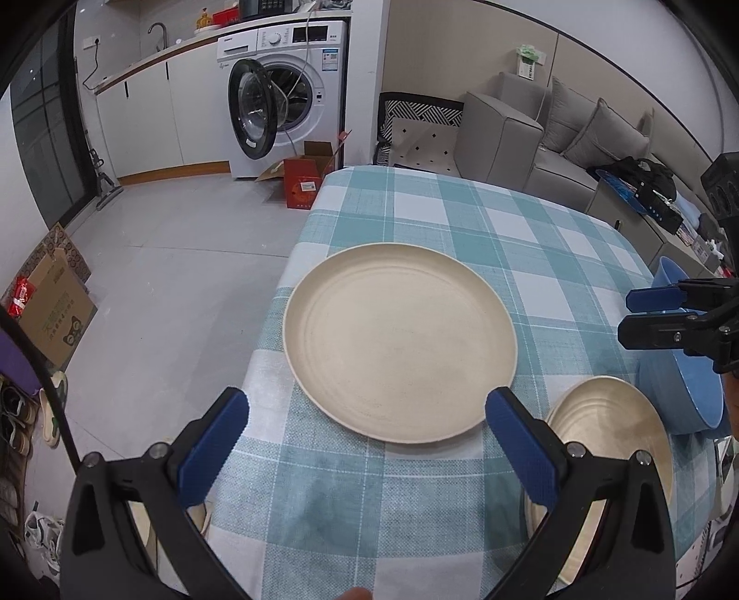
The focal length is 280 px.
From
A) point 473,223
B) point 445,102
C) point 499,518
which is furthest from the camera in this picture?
point 445,102

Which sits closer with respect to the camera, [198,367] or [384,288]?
[384,288]

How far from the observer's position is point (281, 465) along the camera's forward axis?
6.69 inches

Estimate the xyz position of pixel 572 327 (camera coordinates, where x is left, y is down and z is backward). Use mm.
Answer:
(-240, 24, -268)

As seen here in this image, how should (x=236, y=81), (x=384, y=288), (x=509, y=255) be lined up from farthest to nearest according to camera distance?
(x=236, y=81), (x=509, y=255), (x=384, y=288)

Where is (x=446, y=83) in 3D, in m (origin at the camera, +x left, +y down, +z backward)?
(-0.476, -1.350, -1.265)

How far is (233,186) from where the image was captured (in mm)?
1314

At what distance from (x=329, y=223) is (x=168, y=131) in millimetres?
1709

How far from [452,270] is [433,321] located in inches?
2.42

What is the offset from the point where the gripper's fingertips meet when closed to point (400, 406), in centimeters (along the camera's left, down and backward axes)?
(-2.5, 4.0, -7.4)

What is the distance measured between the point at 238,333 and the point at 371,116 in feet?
3.555

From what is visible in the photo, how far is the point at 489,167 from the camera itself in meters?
1.003

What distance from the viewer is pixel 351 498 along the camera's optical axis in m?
0.160

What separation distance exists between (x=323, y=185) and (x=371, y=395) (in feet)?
1.130

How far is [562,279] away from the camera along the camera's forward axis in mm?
321

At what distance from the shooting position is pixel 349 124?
1129 millimetres

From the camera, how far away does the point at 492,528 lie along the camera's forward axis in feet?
0.470

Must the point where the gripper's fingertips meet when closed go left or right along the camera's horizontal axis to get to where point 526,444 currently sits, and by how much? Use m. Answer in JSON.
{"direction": "right", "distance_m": 0.051}

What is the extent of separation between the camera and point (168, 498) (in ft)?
0.140

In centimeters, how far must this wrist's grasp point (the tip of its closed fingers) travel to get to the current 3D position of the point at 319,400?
7.4

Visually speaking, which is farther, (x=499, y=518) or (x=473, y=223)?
(x=473, y=223)

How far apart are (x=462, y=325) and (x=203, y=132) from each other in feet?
5.629

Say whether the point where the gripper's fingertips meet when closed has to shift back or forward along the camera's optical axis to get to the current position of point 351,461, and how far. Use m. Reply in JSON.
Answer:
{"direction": "forward", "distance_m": 0.046}

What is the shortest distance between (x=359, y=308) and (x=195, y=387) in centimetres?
65.2

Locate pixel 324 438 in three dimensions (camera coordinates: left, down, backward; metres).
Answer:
(0.031, 0.094, -0.186)

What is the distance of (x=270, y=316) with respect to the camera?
0.820ft

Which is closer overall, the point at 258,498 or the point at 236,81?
the point at 258,498
